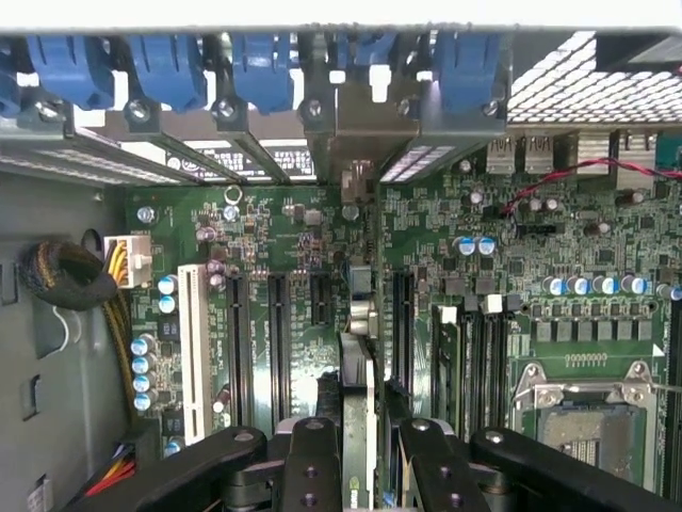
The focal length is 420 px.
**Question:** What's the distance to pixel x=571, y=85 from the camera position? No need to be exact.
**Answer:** about 13 centimeters

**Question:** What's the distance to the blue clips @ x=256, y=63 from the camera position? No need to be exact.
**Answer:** about 8 centimeters

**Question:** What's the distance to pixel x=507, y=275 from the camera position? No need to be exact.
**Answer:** about 21 centimeters

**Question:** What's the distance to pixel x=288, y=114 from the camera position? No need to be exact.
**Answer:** about 10 centimeters

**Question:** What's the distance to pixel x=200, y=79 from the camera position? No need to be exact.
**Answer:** about 9 centimeters

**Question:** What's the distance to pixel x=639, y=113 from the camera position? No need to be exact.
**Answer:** about 16 centimeters

